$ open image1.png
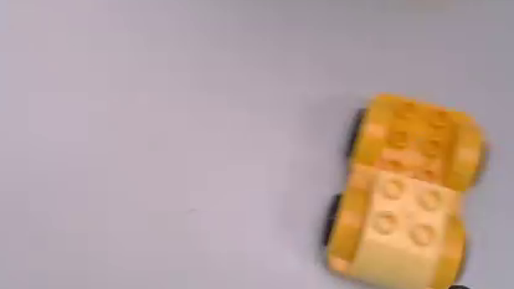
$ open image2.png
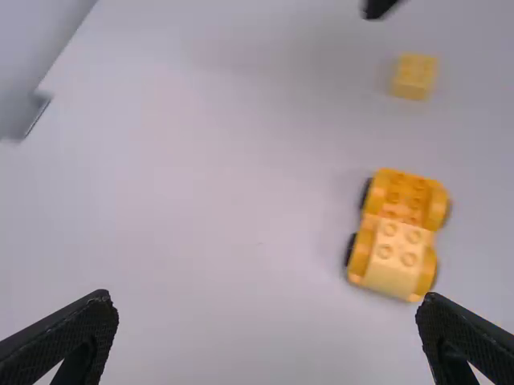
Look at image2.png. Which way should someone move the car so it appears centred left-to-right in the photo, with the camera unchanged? left
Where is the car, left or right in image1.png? right
